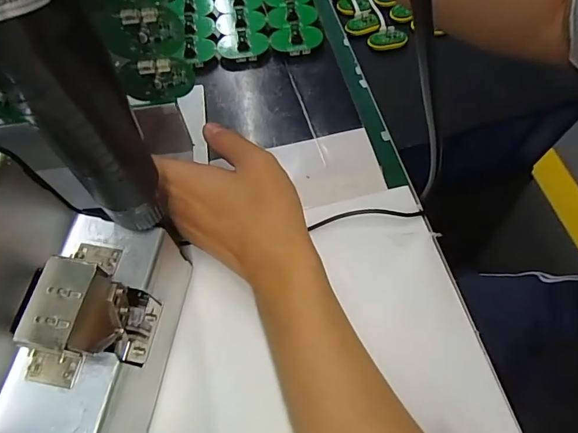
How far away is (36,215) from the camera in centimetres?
22.4

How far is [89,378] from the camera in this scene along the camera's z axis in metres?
0.197

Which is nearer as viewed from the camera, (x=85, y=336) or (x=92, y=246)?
(x=85, y=336)

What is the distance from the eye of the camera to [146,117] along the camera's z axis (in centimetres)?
30.4

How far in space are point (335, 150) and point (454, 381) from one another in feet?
0.655

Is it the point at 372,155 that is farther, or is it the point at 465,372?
the point at 372,155

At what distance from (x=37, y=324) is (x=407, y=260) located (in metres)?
0.242

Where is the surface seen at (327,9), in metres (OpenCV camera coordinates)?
(0.041, -0.221, 0.426)

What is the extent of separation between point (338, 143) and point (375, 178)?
4.7cm

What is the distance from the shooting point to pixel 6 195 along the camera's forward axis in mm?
216

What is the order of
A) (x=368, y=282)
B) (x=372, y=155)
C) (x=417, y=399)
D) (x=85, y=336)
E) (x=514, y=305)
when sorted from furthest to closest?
1. (x=514, y=305)
2. (x=372, y=155)
3. (x=368, y=282)
4. (x=417, y=399)
5. (x=85, y=336)

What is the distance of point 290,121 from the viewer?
0.364 meters

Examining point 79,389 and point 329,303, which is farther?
point 329,303

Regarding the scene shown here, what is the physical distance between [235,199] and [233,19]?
253 mm

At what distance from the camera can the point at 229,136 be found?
0.924ft

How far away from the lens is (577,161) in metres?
1.089

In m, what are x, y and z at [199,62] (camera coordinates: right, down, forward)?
(-0.090, -0.154, 0.394)

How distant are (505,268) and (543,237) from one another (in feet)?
0.384

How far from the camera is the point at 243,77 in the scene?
392mm

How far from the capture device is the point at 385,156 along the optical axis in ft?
1.140

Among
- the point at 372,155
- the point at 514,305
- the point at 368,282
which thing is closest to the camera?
the point at 368,282

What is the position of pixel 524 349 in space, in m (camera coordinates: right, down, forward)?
(0.214, 0.121, 0.370)

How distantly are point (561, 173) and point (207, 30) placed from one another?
1044 millimetres
